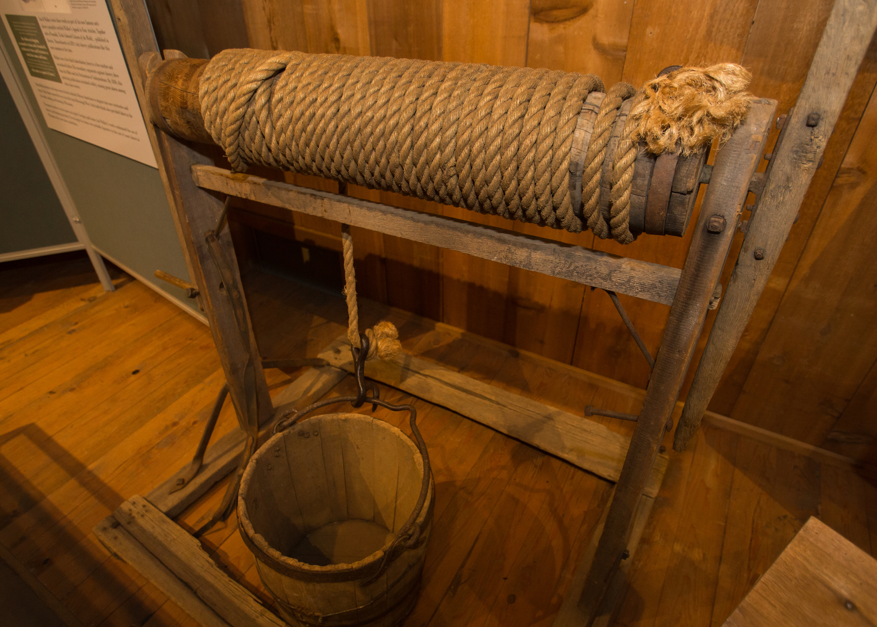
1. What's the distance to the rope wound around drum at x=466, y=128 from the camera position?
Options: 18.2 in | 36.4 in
36.4 in
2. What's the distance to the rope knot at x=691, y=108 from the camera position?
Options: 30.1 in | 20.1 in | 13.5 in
30.1 in
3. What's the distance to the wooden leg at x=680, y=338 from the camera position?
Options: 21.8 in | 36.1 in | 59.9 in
36.1 in
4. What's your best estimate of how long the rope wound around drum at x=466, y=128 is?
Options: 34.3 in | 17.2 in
34.3 in
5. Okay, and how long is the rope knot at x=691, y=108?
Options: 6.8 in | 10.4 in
6.8 in
